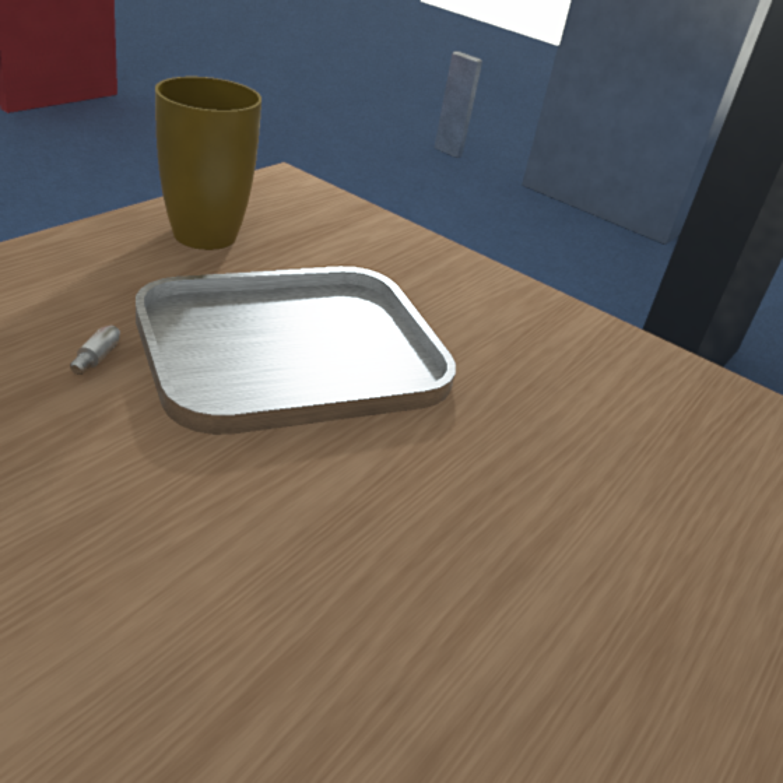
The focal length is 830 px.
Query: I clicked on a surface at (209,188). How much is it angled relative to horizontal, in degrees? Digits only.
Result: 84
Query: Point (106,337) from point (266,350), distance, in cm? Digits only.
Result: 10
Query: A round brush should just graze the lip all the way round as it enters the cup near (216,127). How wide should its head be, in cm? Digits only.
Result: 7
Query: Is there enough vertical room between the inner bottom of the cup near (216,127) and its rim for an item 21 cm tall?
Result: no
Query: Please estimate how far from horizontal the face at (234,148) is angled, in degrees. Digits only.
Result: 88
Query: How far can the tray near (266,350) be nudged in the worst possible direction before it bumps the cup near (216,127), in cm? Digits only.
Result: 6
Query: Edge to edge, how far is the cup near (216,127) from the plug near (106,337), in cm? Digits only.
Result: 14
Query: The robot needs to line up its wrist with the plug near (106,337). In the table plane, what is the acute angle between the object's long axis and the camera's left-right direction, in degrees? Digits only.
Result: 78
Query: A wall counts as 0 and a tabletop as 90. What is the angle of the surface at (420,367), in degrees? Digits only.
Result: 90
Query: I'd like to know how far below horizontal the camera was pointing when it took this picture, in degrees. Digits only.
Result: 35
